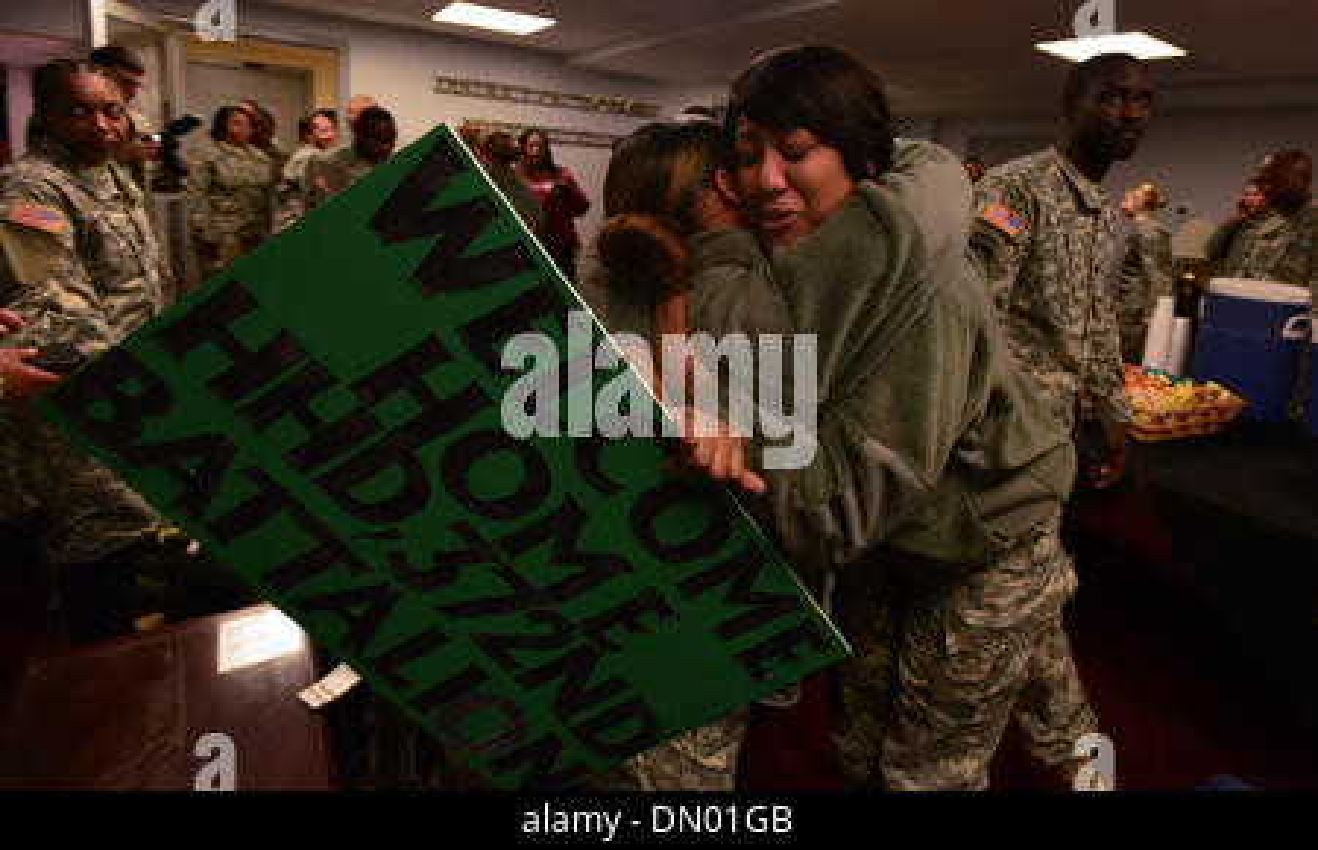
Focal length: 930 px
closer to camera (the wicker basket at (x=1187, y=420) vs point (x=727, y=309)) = point (x=727, y=309)
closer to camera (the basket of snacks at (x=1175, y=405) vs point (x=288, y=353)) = point (x=288, y=353)
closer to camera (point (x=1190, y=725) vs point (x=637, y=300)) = point (x=637, y=300)
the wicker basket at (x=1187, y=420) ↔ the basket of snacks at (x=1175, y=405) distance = 8 cm
